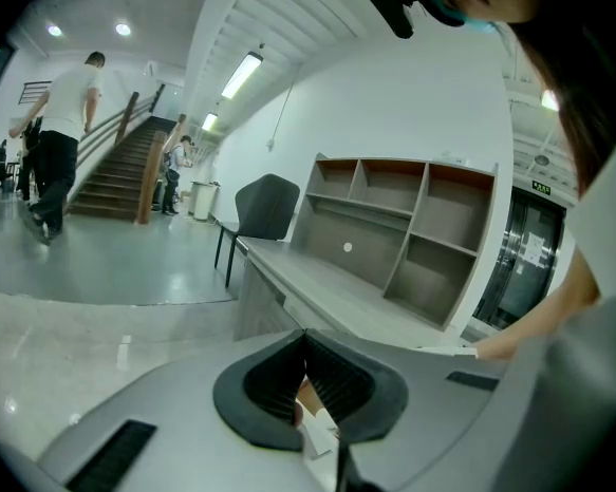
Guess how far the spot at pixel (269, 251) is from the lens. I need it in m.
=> 0.73
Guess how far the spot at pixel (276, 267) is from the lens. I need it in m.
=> 0.56
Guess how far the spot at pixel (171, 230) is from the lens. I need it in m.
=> 1.75
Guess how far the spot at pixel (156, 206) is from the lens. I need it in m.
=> 2.48
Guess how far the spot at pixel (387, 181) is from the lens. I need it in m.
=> 0.72
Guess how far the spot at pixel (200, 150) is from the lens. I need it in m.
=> 3.62
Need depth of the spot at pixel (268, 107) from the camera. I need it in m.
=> 1.82
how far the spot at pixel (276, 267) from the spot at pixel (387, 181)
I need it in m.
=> 0.66
